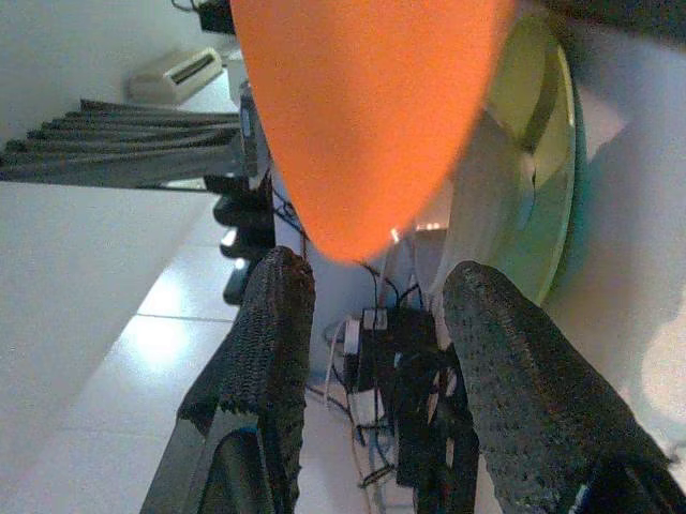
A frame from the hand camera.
Is it the case that point (66, 377) is closer to the camera than point (401, 296)? Return a boolean. Answer: False
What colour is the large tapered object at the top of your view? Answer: Bright orange
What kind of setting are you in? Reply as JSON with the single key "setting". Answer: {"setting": "indoor room"}
Find the distance between point (596, 176) and the camera. (Unit: mm) Answer: 219 millimetres
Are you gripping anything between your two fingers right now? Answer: No, your two fingers are apart and nothing appears to be gripped between them.
How far is the pale green dish at pixel (537, 162) from me, looking through this camera? (Unit: mm) Answer: 280 millimetres
Hey, which is nearer the camera, point (80, 396) or point (509, 458)? Answer: Point (509, 458)
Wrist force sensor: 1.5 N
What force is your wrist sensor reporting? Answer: 1.5 N
